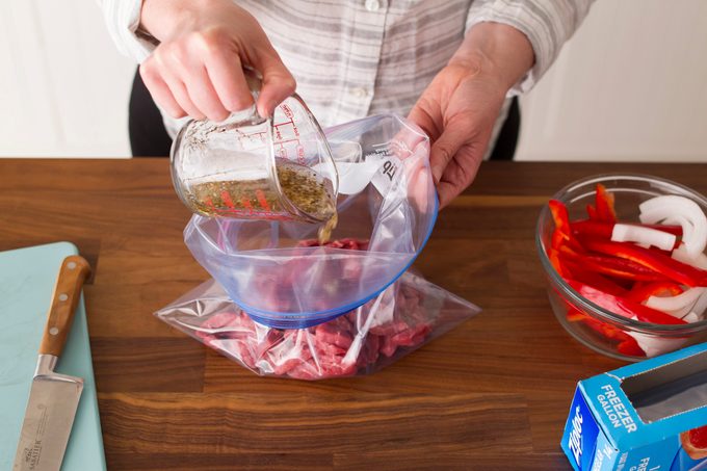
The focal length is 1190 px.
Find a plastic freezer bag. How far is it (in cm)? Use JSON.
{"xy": [323, 341], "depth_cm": 90.6}
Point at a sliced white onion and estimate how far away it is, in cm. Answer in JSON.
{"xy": [643, 236], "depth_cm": 93.9}
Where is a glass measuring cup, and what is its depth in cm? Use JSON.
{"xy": [256, 164], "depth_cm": 80.8}
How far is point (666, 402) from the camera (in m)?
0.839
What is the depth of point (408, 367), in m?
0.922
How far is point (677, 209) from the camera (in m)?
0.962
